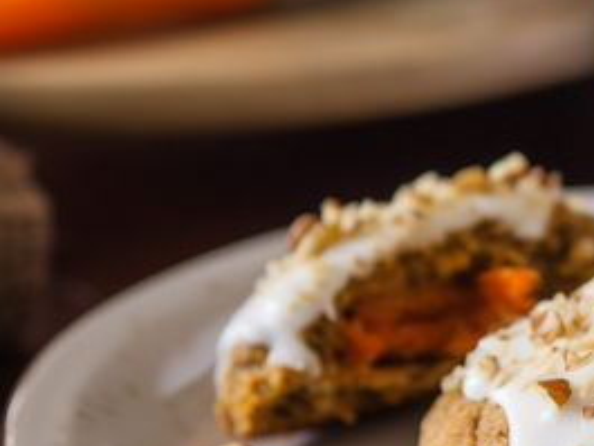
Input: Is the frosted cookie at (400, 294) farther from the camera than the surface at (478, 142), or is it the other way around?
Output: the surface at (478, 142)
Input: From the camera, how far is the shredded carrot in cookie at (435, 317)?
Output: approx. 33.2 centimeters
